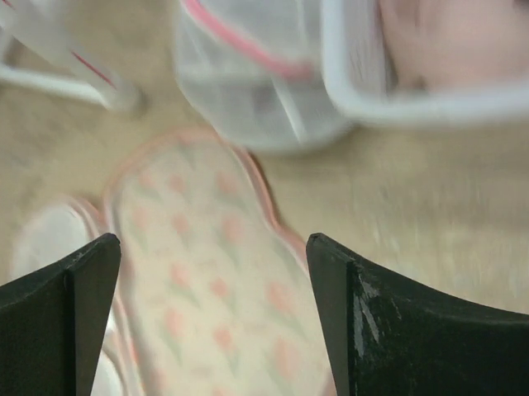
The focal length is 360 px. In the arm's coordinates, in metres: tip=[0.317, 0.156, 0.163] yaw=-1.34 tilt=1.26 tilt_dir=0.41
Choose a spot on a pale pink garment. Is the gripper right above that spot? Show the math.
Pale pink garment: pixel (464, 43)
Spot straight below the gripper: (316, 278)
Offset right in the picture ≈ 0.126 m
Offset up in the picture ≈ 0.153 m
Picture right, in the arm's axes = (cos(yaw), sin(yaw)) = (cos(-1.34), sin(-1.34)) = (0.229, -0.973)
Picture up, in the arm's axes = (-sin(yaw), cos(yaw)) = (0.973, 0.229)
Move = offset right × picture right + offset up × picture up = 0.126 × (0.229, -0.973) + 0.153 × (0.973, 0.229) = (0.178, -0.088) m
Goal = tip + move = (0.317, 0.156) + (0.178, -0.088) = (0.495, 0.068) m
Distance to move = √(0.178² + (-0.088)²) = 0.199 m
Lined up (within 0.02 m)? 0.199 ≥ 0.02, so no
